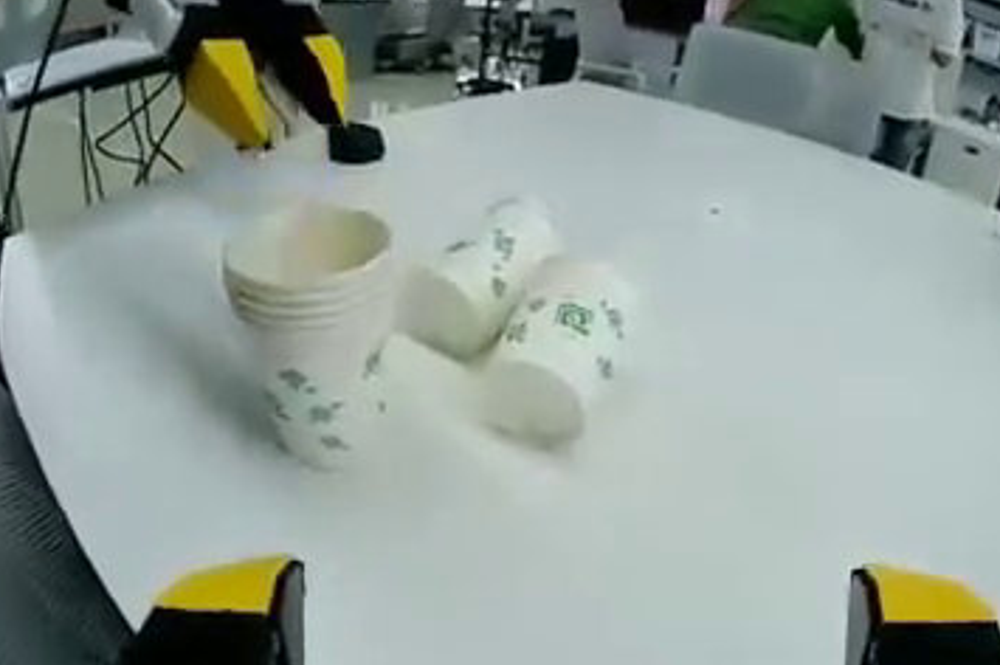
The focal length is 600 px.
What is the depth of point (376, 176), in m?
0.600
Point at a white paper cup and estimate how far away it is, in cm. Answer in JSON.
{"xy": [559, 350], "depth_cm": 27.0}
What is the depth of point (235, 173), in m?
0.570
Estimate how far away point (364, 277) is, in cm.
21.2
